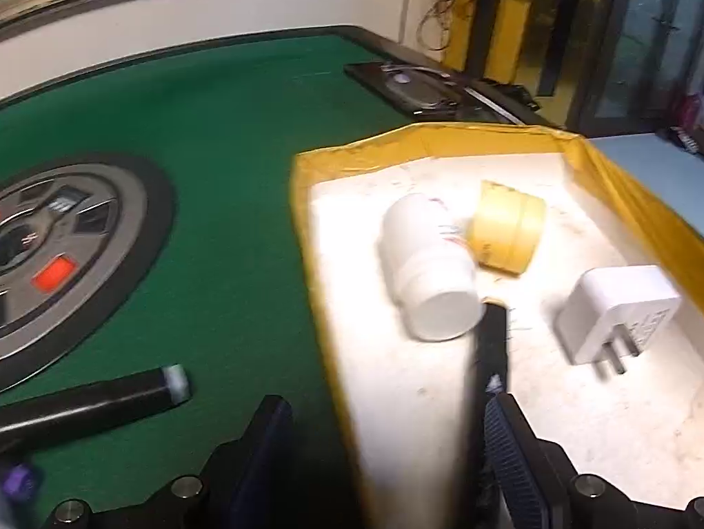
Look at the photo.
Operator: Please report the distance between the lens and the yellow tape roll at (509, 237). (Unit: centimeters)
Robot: Approximately 18.2 cm.
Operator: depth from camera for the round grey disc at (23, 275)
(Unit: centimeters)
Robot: Its depth is about 17.4 cm.
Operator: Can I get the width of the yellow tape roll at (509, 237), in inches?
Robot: 1.3 in
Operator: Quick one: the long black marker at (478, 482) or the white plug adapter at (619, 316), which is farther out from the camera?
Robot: The white plug adapter is deeper.
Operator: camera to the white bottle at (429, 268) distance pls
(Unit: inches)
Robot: Depth: 6.3 in.
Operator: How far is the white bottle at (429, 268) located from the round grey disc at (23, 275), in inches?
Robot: Around 8.7 in, point to point.
